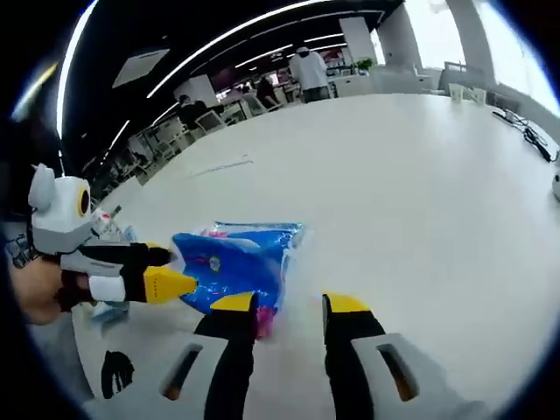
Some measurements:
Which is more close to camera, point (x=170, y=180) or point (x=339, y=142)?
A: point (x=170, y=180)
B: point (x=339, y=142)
B
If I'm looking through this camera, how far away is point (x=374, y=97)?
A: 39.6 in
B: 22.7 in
B
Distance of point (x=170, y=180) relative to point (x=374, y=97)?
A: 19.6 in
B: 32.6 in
B
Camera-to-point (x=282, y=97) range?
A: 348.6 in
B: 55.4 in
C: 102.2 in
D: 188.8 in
C
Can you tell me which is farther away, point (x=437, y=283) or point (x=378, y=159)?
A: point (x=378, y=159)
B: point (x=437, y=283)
A
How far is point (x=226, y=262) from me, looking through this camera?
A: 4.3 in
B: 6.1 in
B
